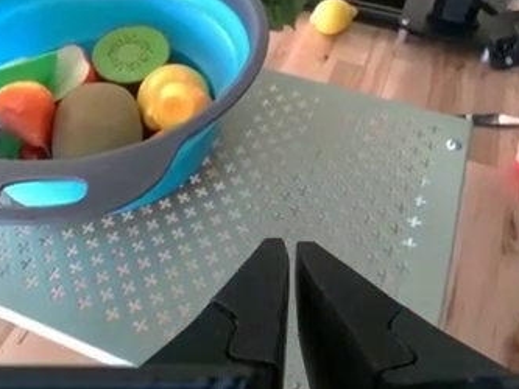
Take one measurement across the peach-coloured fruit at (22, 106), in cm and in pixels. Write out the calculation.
Actual size ≈ 3.0 cm
Edge pixels: (18, 137), (27, 82)
Apparent size = √((27 − 18)² + (137 − 82)²) = 56 px
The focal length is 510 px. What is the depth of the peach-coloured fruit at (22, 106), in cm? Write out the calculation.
Distance = focal length × actual size ÷ apparent size = 510 × 3.0 ÷ 56 = 27.3 cm
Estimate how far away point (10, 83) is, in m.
0.279
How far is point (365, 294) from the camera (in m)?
0.079
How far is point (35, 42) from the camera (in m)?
0.329
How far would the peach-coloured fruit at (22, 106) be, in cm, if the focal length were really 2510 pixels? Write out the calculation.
Distance = focal length × actual size ÷ apparent size = 2510 × 3.0 ÷ 56 = 134.5 cm
